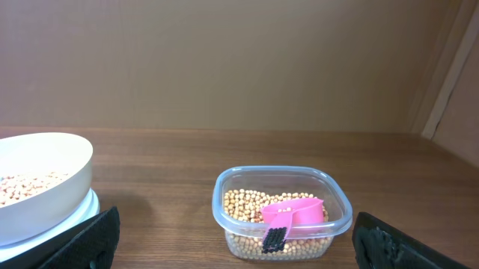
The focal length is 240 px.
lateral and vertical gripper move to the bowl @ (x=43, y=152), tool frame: left: 11.1 inches / down: 3.8 inches
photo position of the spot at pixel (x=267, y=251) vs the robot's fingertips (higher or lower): lower
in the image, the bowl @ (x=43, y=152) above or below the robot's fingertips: above
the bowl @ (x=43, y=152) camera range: 13.7 inches
